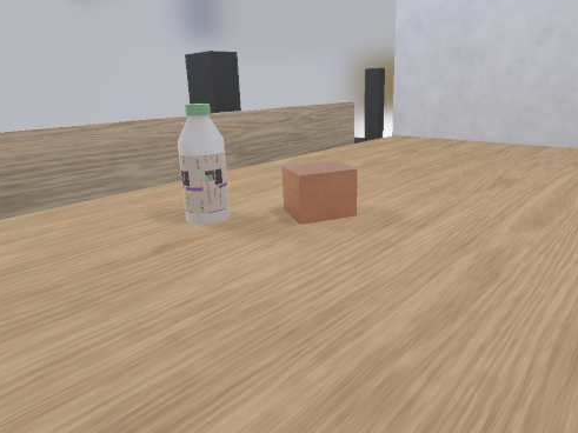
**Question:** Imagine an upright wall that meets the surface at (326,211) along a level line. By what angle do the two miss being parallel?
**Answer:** ~0°

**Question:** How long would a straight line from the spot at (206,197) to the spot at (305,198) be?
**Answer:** ~12 cm

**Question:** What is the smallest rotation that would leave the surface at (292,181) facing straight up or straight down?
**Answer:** ~90°

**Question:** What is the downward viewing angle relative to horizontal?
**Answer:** ~19°

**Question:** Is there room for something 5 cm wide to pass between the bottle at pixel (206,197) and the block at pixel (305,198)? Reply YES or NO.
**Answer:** YES

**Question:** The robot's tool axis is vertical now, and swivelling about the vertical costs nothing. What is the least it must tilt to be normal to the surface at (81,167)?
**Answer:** ~90°

